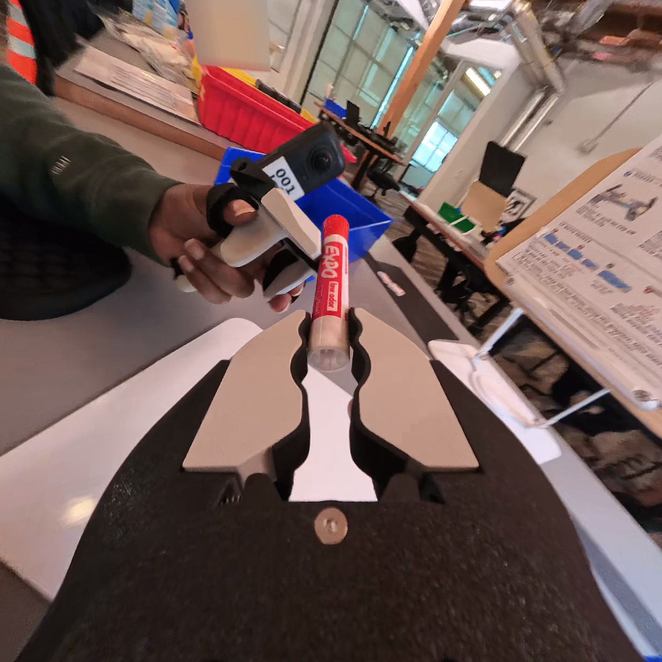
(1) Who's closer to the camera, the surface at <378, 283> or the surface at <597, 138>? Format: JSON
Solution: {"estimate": "surface at <378, 283>"}
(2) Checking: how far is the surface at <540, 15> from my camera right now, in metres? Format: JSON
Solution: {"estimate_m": 3.27}
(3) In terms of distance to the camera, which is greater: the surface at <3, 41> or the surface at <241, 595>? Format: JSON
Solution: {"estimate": "surface at <3, 41>"}
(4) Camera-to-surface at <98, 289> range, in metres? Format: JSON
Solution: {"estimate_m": 0.24}
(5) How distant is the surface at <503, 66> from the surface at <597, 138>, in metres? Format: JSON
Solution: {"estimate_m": 1.62}
